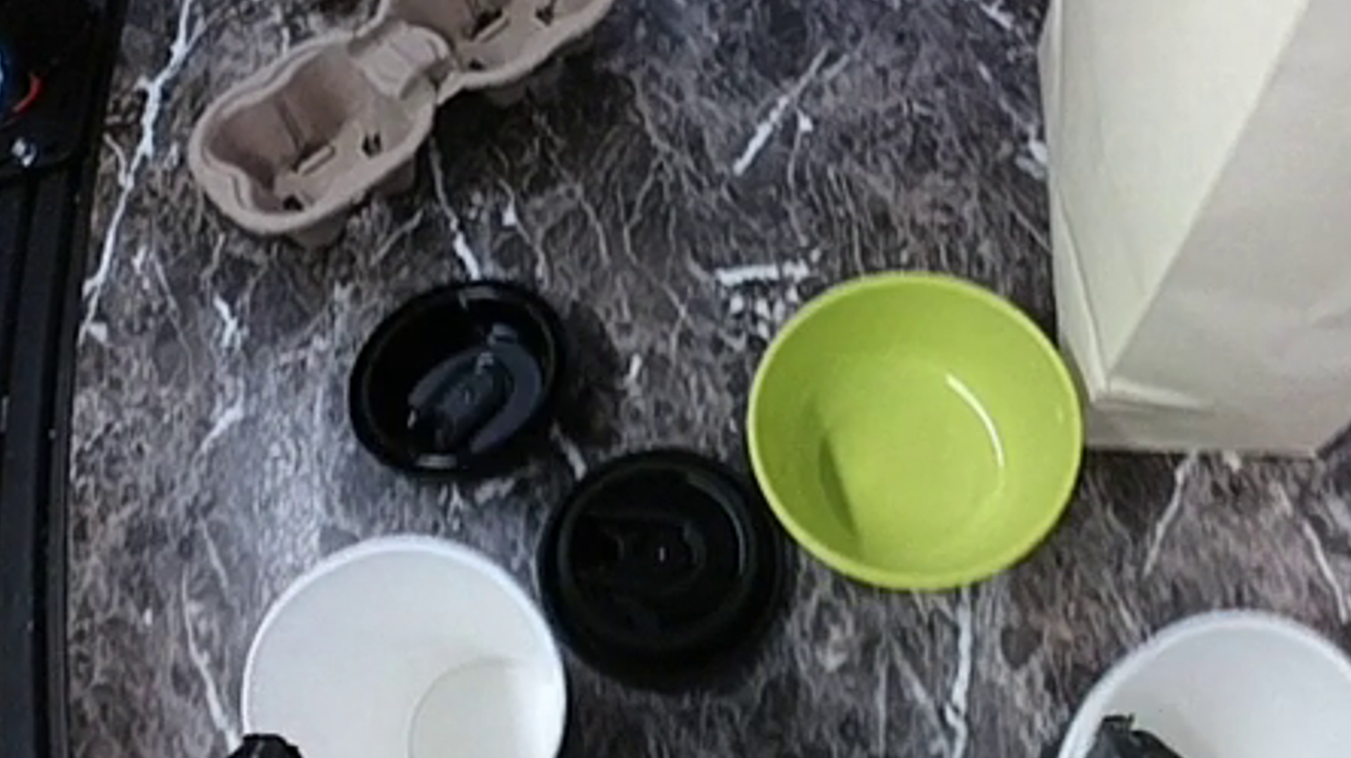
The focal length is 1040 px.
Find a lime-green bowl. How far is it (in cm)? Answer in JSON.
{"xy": [917, 409], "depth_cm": 38.3}
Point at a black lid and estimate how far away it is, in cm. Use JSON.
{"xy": [457, 379], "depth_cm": 40.2}
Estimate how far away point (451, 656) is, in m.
0.338
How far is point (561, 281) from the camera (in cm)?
43.6
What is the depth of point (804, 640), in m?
0.352
